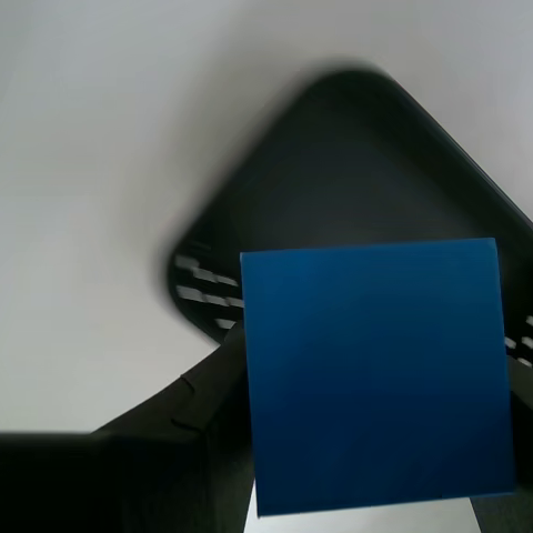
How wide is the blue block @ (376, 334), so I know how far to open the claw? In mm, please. Roughly 41 millimeters
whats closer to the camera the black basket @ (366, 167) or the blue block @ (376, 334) The blue block
